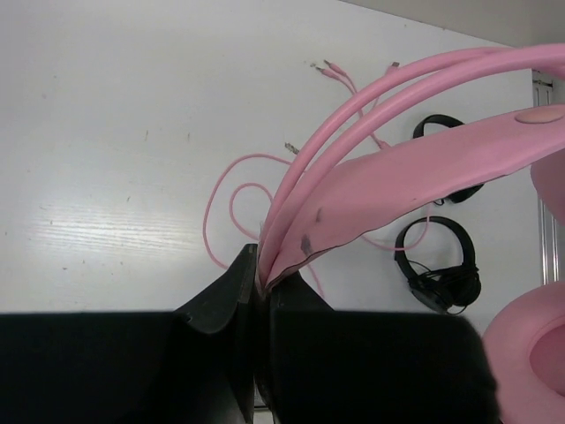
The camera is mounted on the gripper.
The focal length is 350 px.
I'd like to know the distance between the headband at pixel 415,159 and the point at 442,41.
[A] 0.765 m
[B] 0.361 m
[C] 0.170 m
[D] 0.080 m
A
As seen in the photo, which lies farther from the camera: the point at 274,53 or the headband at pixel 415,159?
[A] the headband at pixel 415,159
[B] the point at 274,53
B
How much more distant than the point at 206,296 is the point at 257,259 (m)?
0.032 m
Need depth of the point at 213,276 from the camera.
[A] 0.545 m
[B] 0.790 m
A
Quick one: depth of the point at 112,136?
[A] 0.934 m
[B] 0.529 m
B
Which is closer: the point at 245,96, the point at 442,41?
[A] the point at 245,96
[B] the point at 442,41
A
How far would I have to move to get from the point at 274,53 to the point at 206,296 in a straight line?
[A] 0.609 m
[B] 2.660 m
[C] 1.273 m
A
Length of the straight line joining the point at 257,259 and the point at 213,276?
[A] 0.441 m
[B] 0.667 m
A
